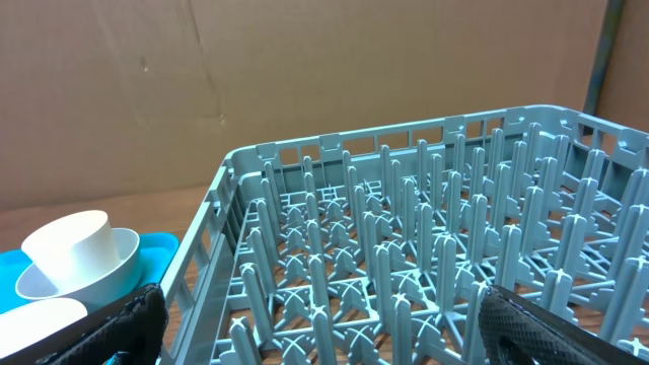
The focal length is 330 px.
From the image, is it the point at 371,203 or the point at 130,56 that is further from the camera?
the point at 130,56

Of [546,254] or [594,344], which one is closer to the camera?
[594,344]

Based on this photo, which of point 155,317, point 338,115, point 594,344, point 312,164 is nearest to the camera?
point 594,344

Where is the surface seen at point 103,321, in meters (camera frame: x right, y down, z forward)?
(-0.047, 0.030, 0.070)

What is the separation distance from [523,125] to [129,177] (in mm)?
701

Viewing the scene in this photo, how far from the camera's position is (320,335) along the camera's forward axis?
0.20 m

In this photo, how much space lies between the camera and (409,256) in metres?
0.38

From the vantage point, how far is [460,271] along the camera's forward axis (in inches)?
11.94

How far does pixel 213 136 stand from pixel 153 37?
0.600ft

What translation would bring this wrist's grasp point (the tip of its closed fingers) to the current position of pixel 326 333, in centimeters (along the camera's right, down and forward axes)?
(0.3, 5.6, 10.2)

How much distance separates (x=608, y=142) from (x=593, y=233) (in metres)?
0.13

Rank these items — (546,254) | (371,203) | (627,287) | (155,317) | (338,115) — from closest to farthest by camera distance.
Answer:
1. (155,317)
2. (627,287)
3. (546,254)
4. (371,203)
5. (338,115)

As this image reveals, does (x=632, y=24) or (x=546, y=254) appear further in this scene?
(x=632, y=24)

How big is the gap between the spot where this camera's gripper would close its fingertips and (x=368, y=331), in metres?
0.20

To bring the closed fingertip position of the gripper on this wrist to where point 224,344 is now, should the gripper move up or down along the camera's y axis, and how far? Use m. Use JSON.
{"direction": "down", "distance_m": 0.105}

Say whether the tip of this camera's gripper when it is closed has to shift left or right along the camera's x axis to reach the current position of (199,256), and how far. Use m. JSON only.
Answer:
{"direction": "left", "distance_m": 0.110}

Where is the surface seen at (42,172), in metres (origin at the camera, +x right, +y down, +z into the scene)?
(-0.538, -0.016, 0.627)

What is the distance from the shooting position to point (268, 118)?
589 mm

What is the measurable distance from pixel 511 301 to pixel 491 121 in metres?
0.50

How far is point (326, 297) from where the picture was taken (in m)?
0.26

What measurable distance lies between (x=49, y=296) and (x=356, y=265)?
326 mm

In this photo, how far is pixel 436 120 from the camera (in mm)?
486

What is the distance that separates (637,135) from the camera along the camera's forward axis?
360 mm

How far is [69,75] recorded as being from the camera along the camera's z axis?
0.55m

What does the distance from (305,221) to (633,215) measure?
33.6 centimetres

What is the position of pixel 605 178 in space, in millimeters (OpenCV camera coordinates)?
(349, -3, 399)

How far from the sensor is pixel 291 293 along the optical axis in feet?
0.99
